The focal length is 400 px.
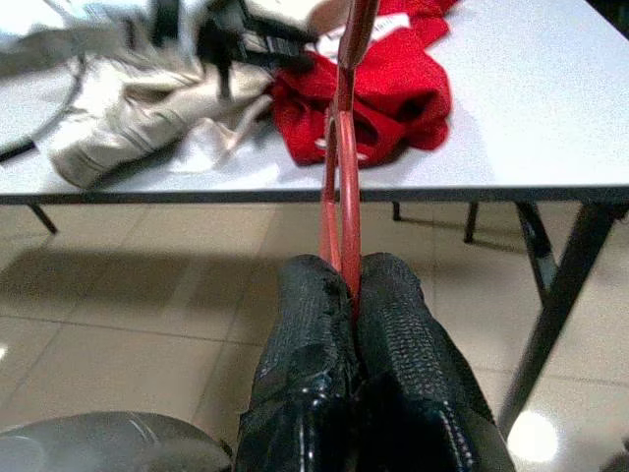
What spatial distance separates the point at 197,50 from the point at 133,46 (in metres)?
0.062

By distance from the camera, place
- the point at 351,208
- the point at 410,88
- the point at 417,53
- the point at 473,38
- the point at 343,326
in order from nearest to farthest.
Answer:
the point at 343,326, the point at 351,208, the point at 410,88, the point at 417,53, the point at 473,38

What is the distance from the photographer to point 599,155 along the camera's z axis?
321 millimetres

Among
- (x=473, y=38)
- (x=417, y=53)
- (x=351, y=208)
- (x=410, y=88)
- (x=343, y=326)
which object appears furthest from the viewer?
(x=473, y=38)

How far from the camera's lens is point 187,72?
474 mm

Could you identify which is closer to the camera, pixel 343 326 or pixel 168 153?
pixel 343 326

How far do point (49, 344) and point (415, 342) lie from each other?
1.423 meters

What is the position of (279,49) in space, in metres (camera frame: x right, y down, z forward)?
(-0.027, -0.163, 0.349)

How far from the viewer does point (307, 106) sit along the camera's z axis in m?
0.389

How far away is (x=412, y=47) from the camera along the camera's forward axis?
16.08 inches

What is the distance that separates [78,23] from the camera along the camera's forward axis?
0.309 m

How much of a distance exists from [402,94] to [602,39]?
33.1 cm

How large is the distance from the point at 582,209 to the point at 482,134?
147 millimetres

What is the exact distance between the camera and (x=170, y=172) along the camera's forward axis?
1.339 feet

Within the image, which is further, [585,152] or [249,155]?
[249,155]

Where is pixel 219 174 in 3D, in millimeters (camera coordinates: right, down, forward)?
(-90, -59, 392)

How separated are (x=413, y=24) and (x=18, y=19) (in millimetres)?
465

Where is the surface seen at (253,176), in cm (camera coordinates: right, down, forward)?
(-5.5, -5.5, 38.1)

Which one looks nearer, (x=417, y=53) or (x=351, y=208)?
(x=351, y=208)

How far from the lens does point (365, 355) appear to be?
0.065 metres

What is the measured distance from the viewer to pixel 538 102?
39.3 centimetres

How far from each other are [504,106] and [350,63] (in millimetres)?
368

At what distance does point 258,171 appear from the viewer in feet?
1.262
